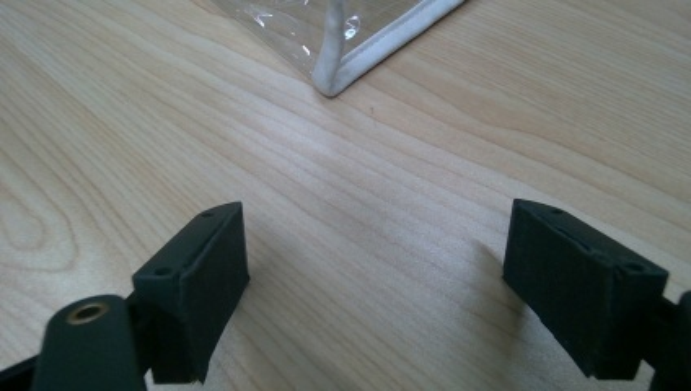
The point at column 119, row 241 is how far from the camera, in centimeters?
10.7
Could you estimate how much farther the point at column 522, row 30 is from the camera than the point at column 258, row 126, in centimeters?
2.8
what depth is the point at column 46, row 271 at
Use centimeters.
10.2
